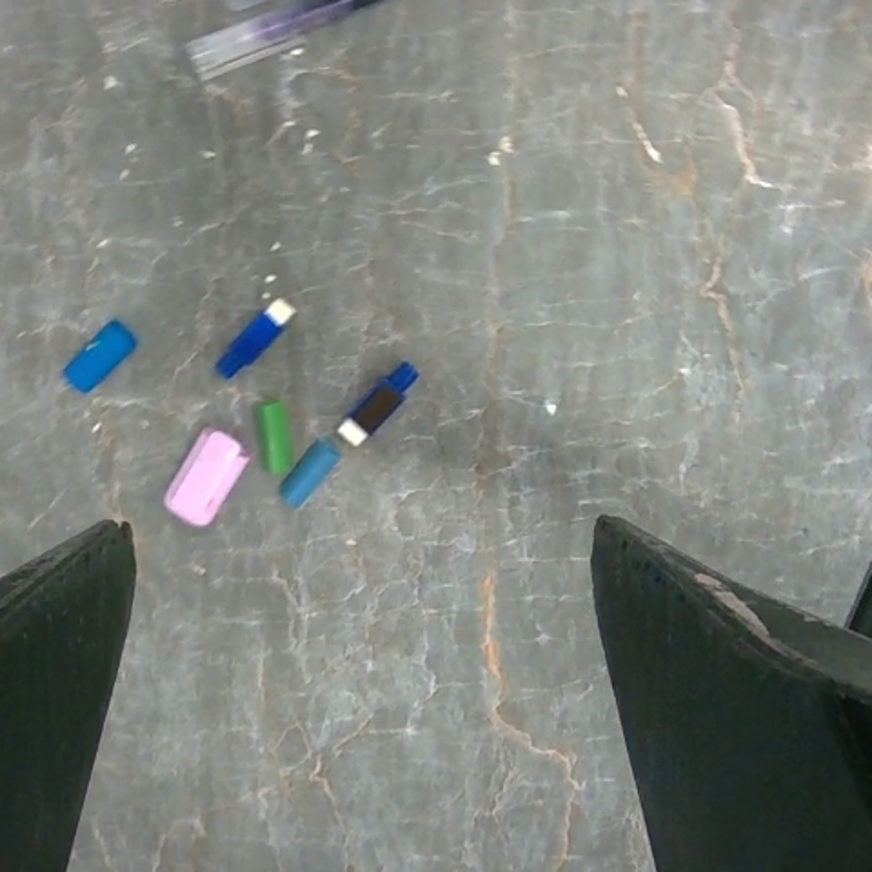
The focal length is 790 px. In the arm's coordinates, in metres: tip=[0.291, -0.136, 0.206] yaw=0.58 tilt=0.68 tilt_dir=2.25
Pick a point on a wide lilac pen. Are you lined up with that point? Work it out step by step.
Wide lilac pen: at (215, 59)
Going straight down, the gripper lands at: (397, 393)
Offset right in the picture ≈ -0.073 m
Offset up in the picture ≈ 0.133 m
Picture right, in the arm's axes = (cos(yaw), sin(yaw)) = (cos(0.58), sin(0.58)) = (0.836, 0.548)
Picture up, in the arm's axes = (-sin(yaw), cos(yaw)) = (-0.548, 0.836)
Move = offset right × picture right + offset up × picture up = -0.073 × (0.836, 0.548) + 0.133 × (-0.548, 0.836) = (-0.134, 0.071) m
Target = tip + move = (0.291, -0.136) + (-0.134, 0.071) = (0.157, -0.065) m
Length of the move = √((-0.134)² + 0.071²) = 0.152 m
Lined up (within 0.02 m)? 0.152 ≥ 0.02, so no
